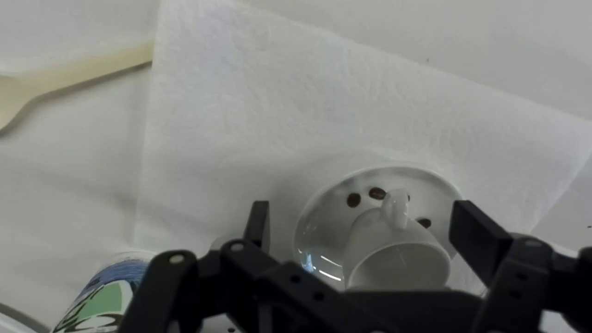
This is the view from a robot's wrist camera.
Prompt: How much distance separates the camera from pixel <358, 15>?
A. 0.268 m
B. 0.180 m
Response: B

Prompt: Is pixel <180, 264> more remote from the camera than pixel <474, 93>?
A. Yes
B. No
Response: B

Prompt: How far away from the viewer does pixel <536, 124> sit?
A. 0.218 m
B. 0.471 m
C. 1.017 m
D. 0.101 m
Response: A

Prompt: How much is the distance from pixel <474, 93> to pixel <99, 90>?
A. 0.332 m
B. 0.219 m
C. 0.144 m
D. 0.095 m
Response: B

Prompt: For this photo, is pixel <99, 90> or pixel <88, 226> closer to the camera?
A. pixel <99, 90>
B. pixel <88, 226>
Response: A

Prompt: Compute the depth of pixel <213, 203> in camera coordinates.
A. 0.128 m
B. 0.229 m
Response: B

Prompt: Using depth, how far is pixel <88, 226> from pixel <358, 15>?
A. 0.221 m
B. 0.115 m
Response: A

